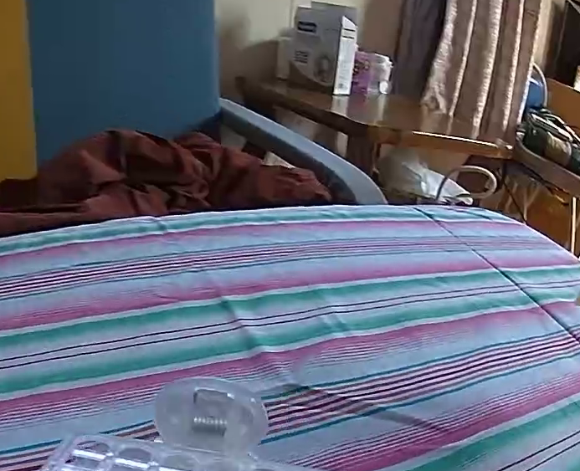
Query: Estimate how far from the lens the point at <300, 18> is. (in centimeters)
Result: 128.2 centimetres.
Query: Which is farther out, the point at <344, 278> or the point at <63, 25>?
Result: The point at <63, 25>.
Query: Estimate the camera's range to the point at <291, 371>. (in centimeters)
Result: 32.0 centimetres.
